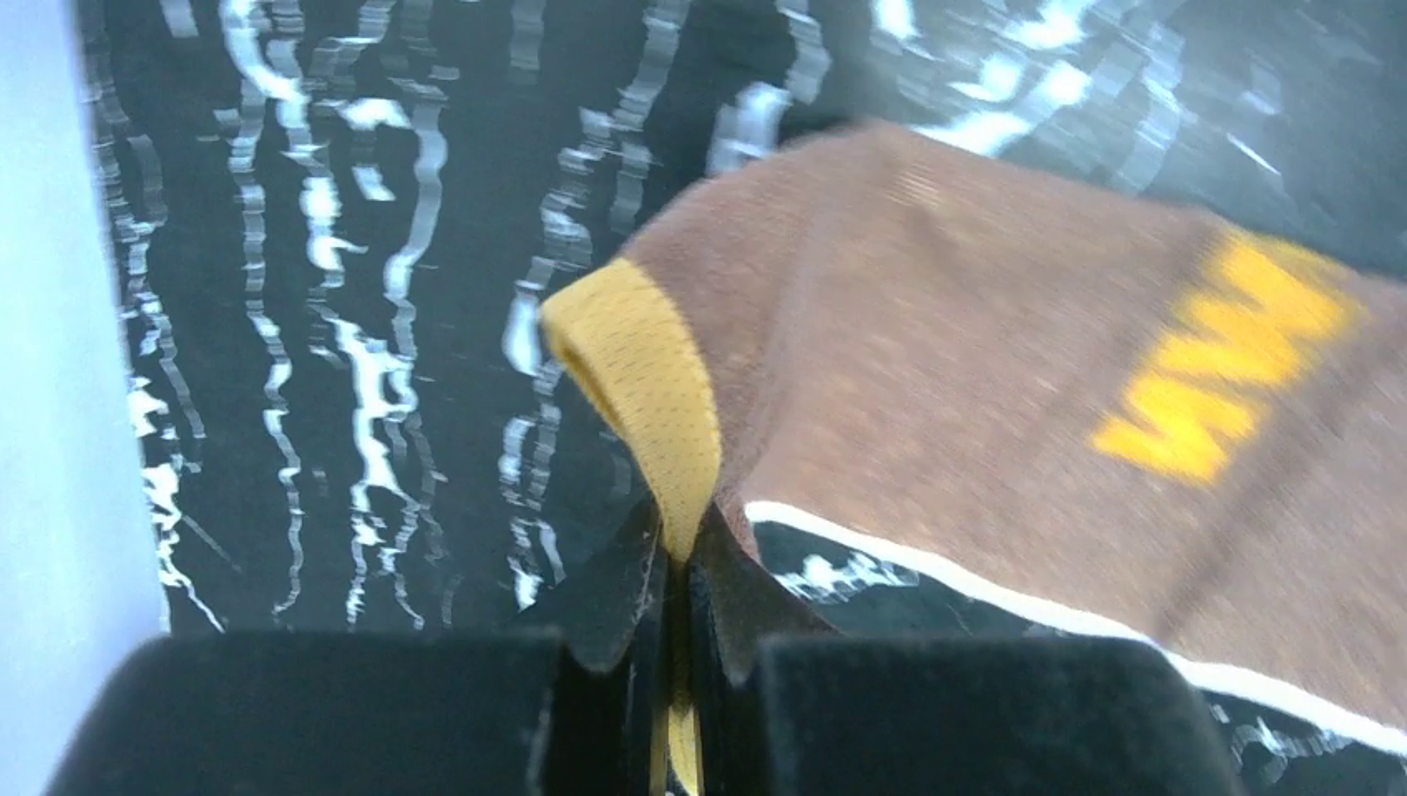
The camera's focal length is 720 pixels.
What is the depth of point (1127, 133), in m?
0.179
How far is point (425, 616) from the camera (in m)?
0.286
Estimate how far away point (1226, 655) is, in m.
0.231
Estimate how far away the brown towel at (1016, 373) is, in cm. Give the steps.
True span ≈ 12.8 cm
Edges: (959, 587), (1068, 183)
Span in pixels = sqrt((1068 - 959)^2 + (587 - 183)^2) = 418 px
Distance from the camera = focal length * true span / span in pixels = 720 * 12.8 / 418 = 22.0 cm
